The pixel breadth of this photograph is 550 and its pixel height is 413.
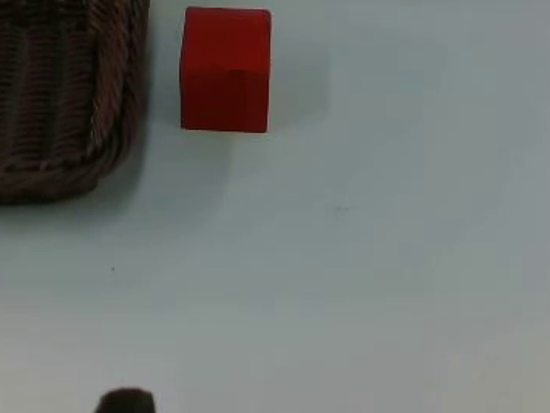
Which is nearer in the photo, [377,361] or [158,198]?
[377,361]

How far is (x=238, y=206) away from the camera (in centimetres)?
48.9

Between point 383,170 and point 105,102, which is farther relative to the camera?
point 383,170

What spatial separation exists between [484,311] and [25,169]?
0.738ft

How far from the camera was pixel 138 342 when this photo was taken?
0.435m

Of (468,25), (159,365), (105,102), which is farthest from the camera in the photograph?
(468,25)

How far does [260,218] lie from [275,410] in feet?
0.354

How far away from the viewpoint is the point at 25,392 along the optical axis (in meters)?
0.416

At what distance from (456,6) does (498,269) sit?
0.661ft

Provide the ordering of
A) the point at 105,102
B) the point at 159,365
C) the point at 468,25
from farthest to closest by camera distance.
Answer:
the point at 468,25, the point at 105,102, the point at 159,365

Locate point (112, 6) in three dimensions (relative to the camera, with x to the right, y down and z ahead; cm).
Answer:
(-9.3, -11.4, 52.9)

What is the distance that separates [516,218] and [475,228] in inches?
0.89

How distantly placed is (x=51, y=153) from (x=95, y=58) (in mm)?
77

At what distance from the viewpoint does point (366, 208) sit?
0.492m

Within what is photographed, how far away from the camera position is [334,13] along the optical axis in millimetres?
592

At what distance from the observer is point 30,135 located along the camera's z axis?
498mm

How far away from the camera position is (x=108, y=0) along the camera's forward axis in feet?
1.753

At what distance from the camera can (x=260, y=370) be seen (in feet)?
1.408

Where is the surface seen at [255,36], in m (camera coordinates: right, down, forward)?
(-0.010, -0.091, 0.500)

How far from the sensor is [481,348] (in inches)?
17.41

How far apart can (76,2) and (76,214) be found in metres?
0.145

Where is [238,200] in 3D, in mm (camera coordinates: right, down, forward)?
(-19, -3, 492)
